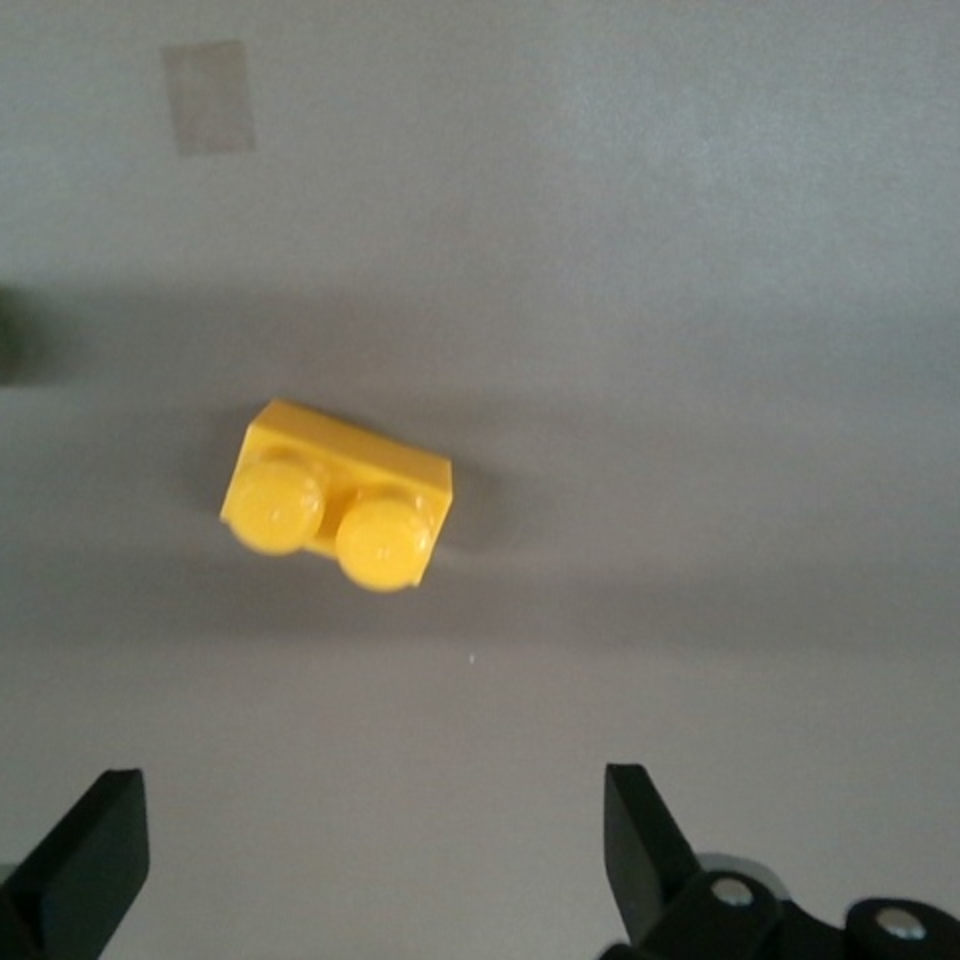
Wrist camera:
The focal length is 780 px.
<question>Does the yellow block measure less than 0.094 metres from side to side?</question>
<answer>yes</answer>
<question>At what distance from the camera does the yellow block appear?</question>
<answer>0.221 metres</answer>
